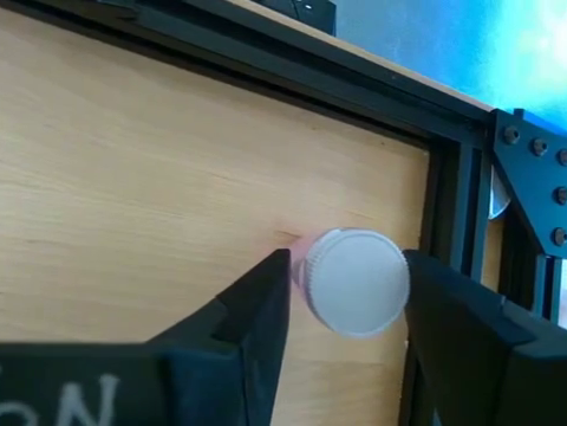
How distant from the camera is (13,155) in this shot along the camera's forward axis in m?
0.126

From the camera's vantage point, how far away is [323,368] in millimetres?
159

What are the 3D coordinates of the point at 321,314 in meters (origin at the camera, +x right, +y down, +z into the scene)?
(0.009, 0.024, 0.090)

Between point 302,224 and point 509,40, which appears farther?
point 509,40

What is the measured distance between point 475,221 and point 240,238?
0.352 ft

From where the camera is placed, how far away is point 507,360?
0.059 m

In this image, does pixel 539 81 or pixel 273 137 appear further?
pixel 539 81

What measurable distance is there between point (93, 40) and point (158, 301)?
0.312 feet

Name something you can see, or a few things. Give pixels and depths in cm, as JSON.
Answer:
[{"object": "small medicine bottle", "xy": [354, 282], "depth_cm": 9.1}]

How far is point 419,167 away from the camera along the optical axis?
0.625 ft

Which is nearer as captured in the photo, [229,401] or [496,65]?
[229,401]

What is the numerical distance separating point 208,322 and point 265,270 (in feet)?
0.096

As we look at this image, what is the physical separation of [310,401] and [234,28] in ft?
0.488

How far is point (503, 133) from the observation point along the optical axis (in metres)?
0.174

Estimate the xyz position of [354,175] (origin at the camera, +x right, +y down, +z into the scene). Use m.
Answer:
(0.033, -0.017, 0.175)

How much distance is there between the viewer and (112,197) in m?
0.135

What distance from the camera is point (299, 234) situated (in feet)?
0.529

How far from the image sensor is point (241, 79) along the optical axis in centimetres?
15.8
